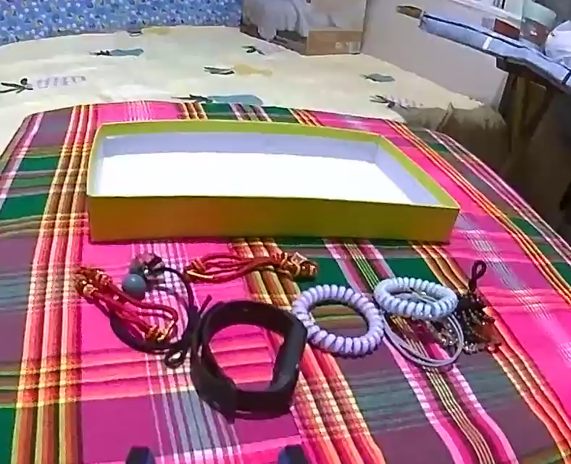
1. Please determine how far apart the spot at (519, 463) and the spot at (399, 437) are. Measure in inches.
~2.8in
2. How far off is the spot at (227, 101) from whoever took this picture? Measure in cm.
~84.5cm
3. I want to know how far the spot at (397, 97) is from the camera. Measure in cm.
~117.3cm
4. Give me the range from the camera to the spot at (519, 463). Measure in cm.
~18.4cm
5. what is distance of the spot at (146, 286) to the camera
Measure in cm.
~23.8cm
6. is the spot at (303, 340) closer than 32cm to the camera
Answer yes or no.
yes
